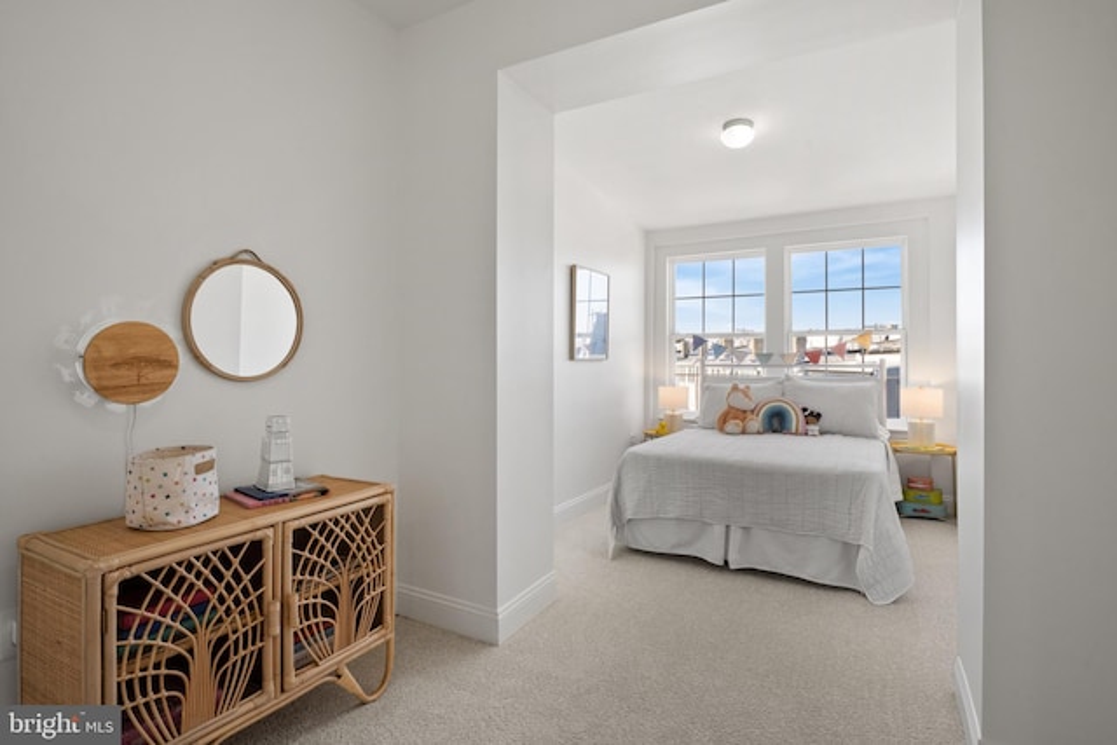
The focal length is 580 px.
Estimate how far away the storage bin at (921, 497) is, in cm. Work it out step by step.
Edges: (904, 494), (942, 497)
Physical size ≈ 28.7 cm
Size in pixels = √((942 - 904)² + (497 - 494)²) = 38 px
Depth = focal length × physical size / size in pixels = 580 × 28.7 / 38 = 438.1 cm
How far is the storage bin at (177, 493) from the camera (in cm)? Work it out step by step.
Edges: (124, 490), (219, 490)
Physical size ≈ 24.1 cm
Size in pixels = 219 - 124 = 95 px
Depth = focal length × physical size / size in pixels = 580 × 24.1 / 95 = 147.1 cm
